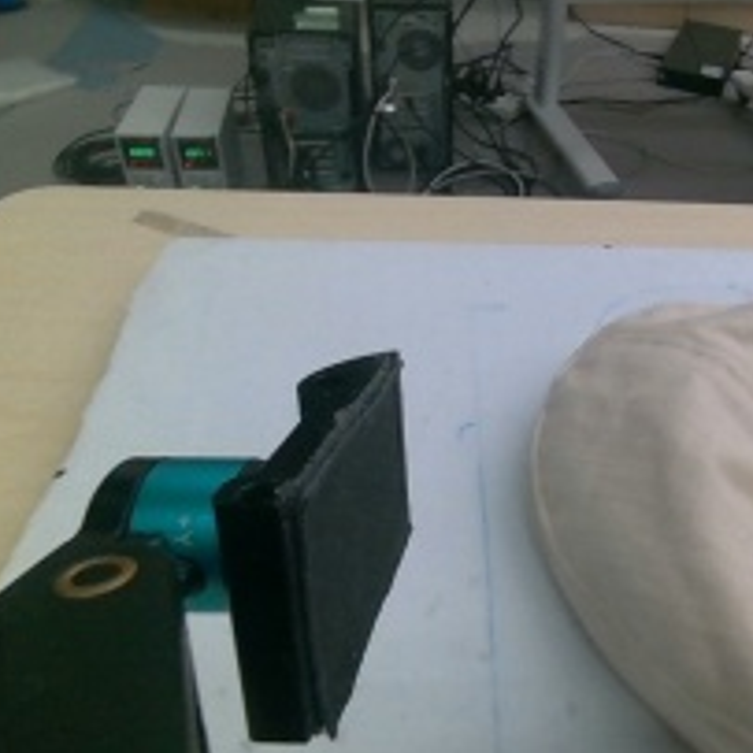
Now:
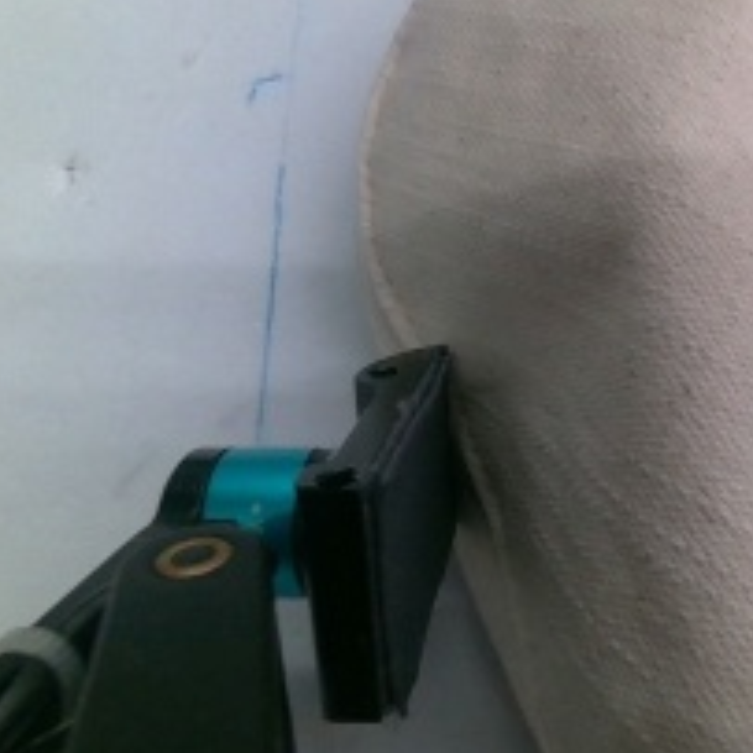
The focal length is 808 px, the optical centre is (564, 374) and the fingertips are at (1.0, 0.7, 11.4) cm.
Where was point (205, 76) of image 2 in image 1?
[435, 427]
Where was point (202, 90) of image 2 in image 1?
[434, 434]
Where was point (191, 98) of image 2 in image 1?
[429, 438]
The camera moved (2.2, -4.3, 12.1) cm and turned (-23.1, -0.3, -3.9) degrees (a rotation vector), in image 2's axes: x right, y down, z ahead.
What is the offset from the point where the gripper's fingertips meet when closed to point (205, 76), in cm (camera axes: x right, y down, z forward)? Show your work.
In image 1: (435, 427)
Lens distortion: small
With the camera's turn undone = (435, 427) rotated by (23.1, 0.3, 3.9) degrees = (440, 81)
Parallax in x = 440 - 205 = 235 px
Pixels from centre = 440 - 564 = -124 px
Depth = (focal length · move right - pixels from centre · move ahead) / parallax = (808 · 2.2 - (-124) · 12.1) / 235 = (1777.6 - (-1500.4)) / 235 = 3278 / 235 = 13.9 cm
Right of the camera = (x - centre x) · depth / focal length = (205 - 564) · 13.9 / 808 = -6.2 cm
Down from the camera = (y - centre y) · depth / focal length = (76 - 374) · 13.9 / 808 = -5.1 cm
Offset = (right, down, depth) - fingertips = (-6.2, -5.1, 13.9) - (1.0, 0.7, 11.4) = (-7.2, -5.8, 2.5) cm
Would closing now pinch that exact spot? no
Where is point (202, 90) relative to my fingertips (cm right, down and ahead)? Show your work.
In image 1: (434, 434)
Lens distortion: small
With the camera's turn undone = (434, 434) rotated by (23.1, 0.3, 3.9) degrees = (439, 89)
Parallax in x = 439 - 202 = 237 px
Pixels from centre = 439 - 564 = -125 px
Depth = (focal length · move right - pixels from centre · move ahead) / parallax = (808 · 2.2 - (-125) · 12.1) / 237 = (1777.6 - (-1512.5)) / 237 = 3290.1 / 237 = 13.9 cm
Right of the camera = (x - centre x) · depth / focal length = (202 - 564) · 13.9 / 808 = -6.2 cm
Down from the camera = (y - centre y) · depth / focal length = (90 - 374) · 13.9 / 808 = -4.9 cm
Offset = (right, down, depth) - fingertips = (-6.2, -4.9, 13.9) - (1.0, 0.7, 11.4) = (-7.2, -5.6, 2.5) cm
Would closing now pinch that exact spot? no
